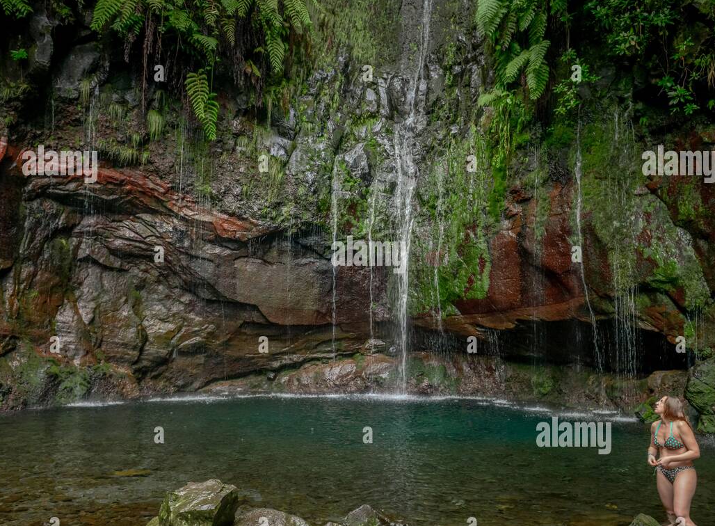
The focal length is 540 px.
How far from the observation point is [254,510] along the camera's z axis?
483 cm

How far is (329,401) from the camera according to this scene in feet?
41.4

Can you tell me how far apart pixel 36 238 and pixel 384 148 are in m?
8.57

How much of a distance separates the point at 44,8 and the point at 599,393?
14.4 meters

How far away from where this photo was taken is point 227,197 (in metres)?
13.3

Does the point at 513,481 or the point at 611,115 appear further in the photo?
the point at 611,115

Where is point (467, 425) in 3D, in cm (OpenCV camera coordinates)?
(204, 301, 981)

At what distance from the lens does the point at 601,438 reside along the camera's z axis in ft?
28.5

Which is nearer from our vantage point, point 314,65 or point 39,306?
point 39,306

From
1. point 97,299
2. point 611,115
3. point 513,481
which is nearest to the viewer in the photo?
point 513,481

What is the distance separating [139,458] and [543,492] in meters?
5.34

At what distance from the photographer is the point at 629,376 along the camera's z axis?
11207 millimetres

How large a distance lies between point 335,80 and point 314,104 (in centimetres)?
94

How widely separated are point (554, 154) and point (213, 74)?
815 cm

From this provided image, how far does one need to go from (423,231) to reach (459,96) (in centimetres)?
352

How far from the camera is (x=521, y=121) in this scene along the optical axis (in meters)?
11.9

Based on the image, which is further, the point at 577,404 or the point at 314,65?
the point at 314,65

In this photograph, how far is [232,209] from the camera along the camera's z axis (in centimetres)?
1333

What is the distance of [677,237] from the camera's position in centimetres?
1027

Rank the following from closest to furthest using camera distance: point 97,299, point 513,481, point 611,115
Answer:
point 513,481 < point 611,115 < point 97,299

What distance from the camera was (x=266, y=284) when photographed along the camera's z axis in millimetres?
13689

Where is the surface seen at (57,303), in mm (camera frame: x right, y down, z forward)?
(-7001, 944, 12705)

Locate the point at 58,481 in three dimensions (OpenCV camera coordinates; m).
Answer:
(-3.52, 2.57, 6.30)
